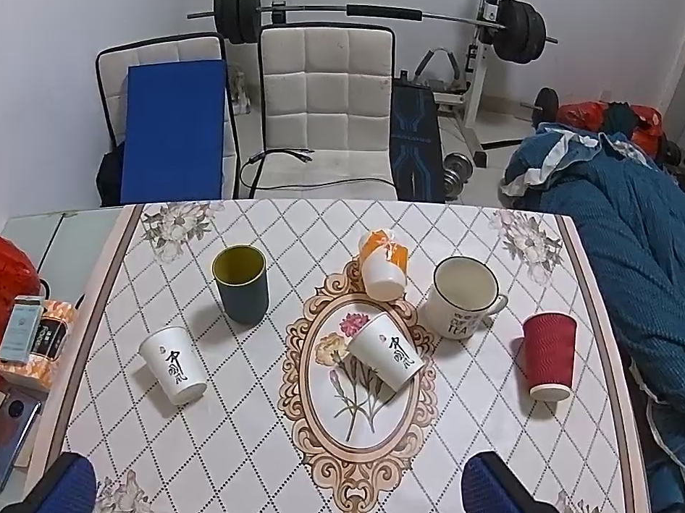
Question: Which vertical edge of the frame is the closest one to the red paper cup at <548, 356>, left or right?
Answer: right

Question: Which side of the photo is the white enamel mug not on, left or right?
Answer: left

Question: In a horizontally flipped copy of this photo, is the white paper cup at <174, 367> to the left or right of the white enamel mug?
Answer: right

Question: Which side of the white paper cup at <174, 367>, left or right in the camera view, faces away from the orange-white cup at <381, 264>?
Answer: left

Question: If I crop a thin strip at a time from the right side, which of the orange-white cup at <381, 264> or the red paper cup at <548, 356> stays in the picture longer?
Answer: the orange-white cup

